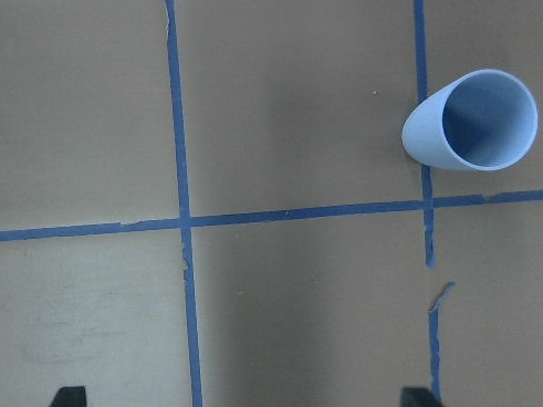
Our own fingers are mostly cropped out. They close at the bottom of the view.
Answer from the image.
shift to point the gripper at the cup located at column 478, row 124 ... Right: 0.240 meters, up: 0.105 meters
the cup located at column 478, row 124 forward distance from tips along the gripper's axis ... 0.324 meters
